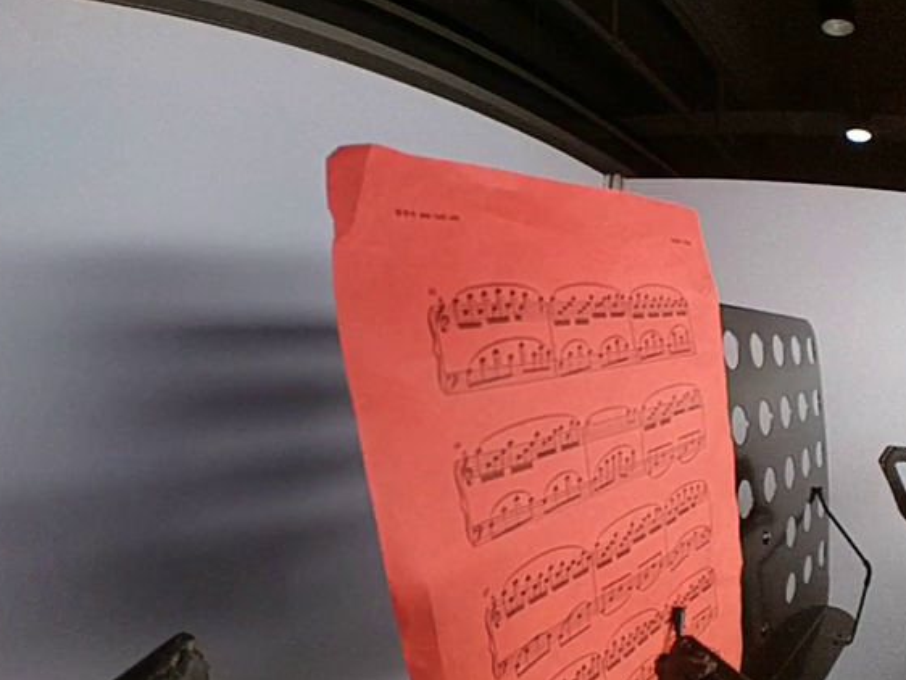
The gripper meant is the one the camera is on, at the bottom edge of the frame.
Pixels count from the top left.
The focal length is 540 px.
How far to the left or right of where the gripper is pointing is the red music sheet seen at 544,458? No need to be exact. Tell me briefly.

37 mm to the right, approximately.

fingertips to the red music sheet seen at 544,458, forward component along the approach axis only? No need to be exact. Tell me briefly.

Roughly 91 mm.

